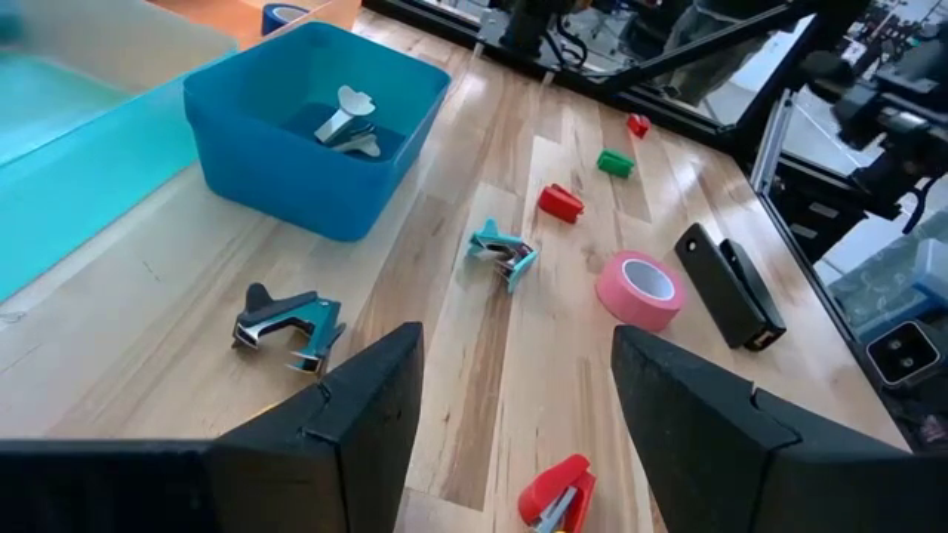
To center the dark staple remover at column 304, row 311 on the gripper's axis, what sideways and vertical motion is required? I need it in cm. 9.9 cm to the left; 4.7 cm down
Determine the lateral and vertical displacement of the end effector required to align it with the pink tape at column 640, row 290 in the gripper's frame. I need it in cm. 10.5 cm to the right; 7.5 cm down
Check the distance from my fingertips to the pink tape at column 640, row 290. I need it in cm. Roughly 25.5 cm
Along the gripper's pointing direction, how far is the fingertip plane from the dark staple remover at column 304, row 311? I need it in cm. Roughly 12.5 cm
